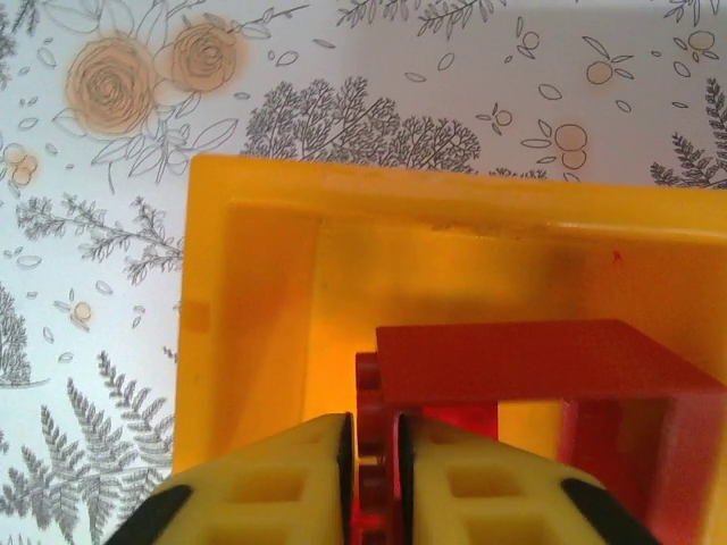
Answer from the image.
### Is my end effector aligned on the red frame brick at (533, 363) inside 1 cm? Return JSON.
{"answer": false}

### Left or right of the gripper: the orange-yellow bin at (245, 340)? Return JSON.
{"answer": "left"}

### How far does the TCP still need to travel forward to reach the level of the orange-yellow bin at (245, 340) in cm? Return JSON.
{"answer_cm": 2.1}

